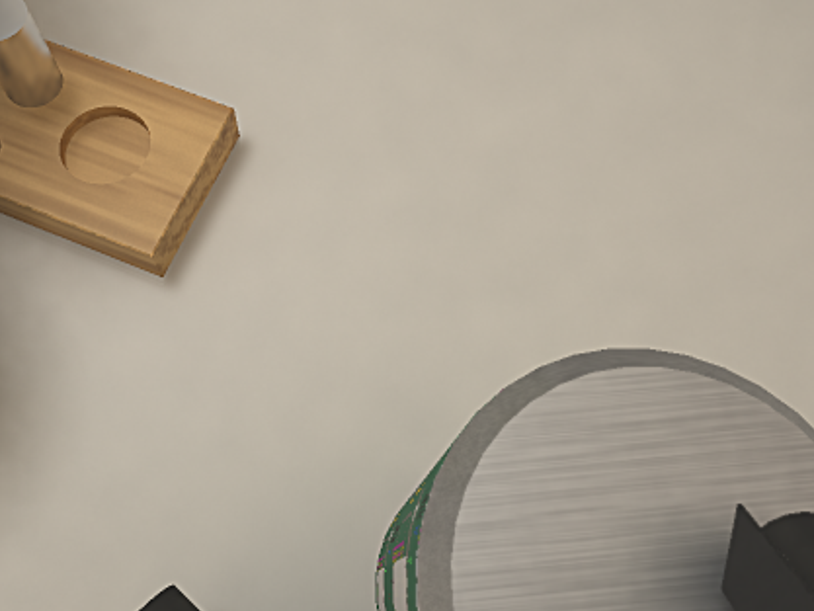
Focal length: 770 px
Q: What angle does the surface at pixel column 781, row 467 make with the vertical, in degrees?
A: 90
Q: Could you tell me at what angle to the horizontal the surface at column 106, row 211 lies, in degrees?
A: 0
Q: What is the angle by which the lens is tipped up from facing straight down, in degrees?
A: 21
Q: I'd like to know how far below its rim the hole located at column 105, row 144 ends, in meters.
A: 0.006
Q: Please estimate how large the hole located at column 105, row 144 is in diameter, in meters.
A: 0.028
